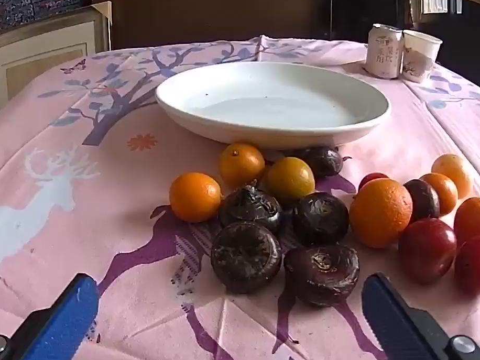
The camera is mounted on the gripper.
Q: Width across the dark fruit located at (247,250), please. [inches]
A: roughly 1.6 inches
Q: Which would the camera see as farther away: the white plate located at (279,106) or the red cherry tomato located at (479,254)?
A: the white plate
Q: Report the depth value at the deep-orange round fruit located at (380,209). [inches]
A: roughly 7.2 inches
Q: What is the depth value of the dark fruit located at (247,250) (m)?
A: roughly 0.183 metres
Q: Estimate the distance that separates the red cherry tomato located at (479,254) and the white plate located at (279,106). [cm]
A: roughly 27.7 centimetres
